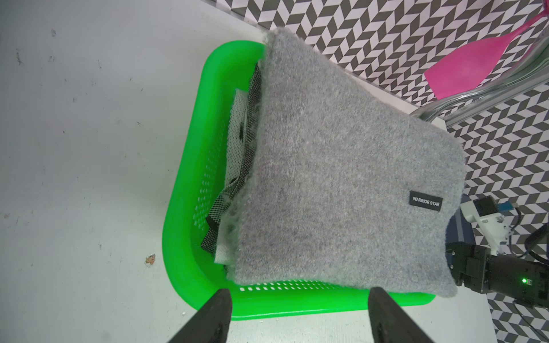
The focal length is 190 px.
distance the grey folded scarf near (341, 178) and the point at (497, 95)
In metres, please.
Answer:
roughly 0.75 m
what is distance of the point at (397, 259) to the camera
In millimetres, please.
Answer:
roughly 225 mm
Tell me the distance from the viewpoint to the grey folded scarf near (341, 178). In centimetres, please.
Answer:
roughly 20 cm
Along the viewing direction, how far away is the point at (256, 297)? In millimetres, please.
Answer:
roughly 165 mm
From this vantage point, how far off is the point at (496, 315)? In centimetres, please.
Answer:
roughly 56 cm
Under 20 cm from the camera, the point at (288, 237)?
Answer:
yep
